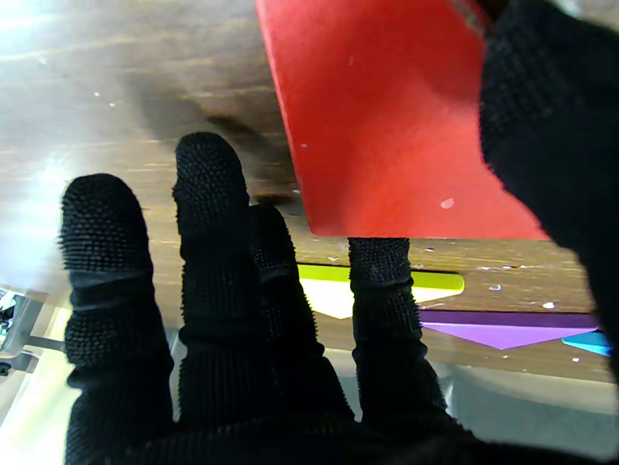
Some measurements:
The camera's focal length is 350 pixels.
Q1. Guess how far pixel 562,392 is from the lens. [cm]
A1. It's roughly 42.9 centimeters from the lens.

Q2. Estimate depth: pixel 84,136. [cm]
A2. Roughly 10.5 centimeters from the viewpoint.

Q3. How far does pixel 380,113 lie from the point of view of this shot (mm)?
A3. Maybe 71 millimeters.

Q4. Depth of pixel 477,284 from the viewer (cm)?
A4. Depth: 17.3 centimeters.

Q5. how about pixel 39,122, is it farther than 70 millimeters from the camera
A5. Yes.

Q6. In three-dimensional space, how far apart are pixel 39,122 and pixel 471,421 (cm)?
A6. Roughly 51.2 centimeters in a straight line.

